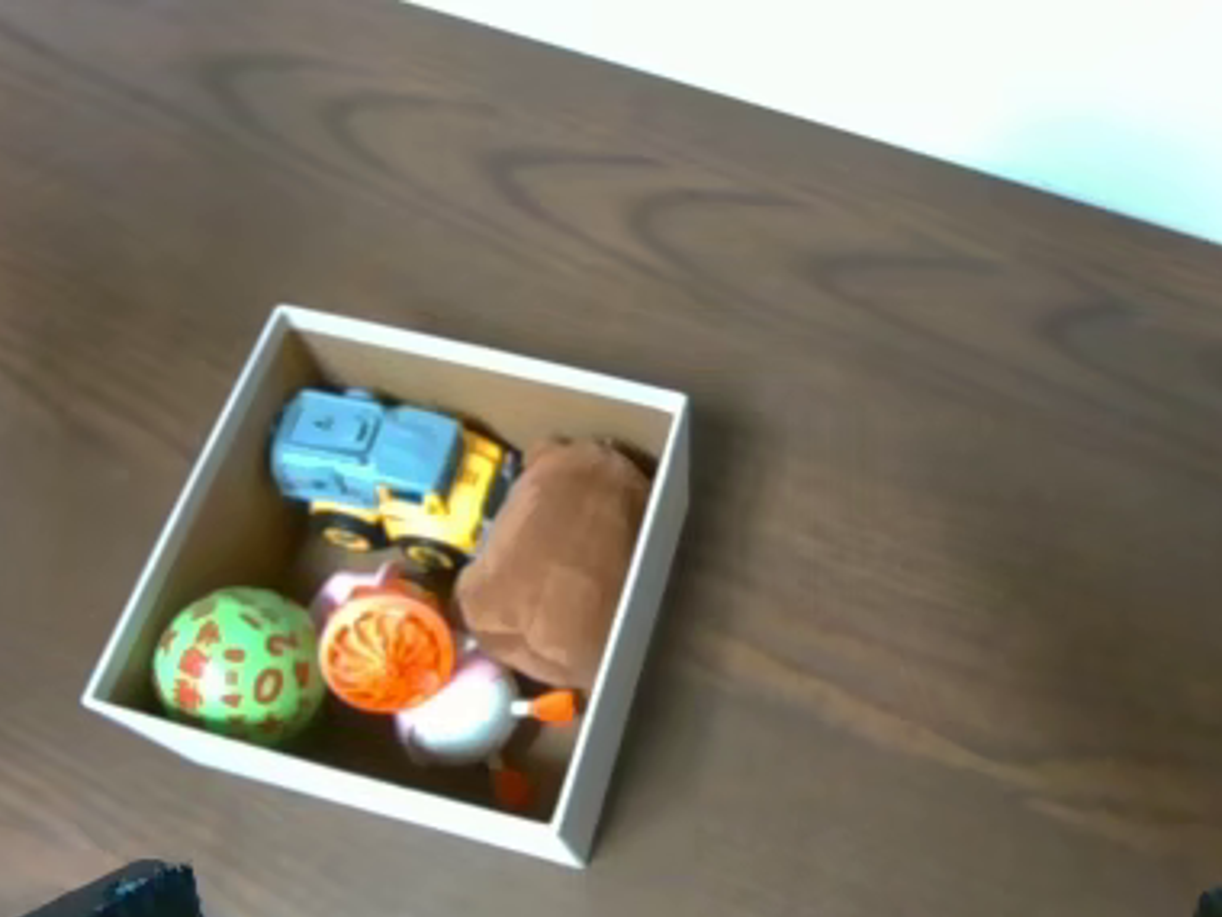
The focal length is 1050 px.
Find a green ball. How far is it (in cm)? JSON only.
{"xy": [233, 661], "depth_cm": 39.2}
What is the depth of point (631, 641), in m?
0.437
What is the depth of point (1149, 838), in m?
0.464
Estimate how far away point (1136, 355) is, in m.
0.564
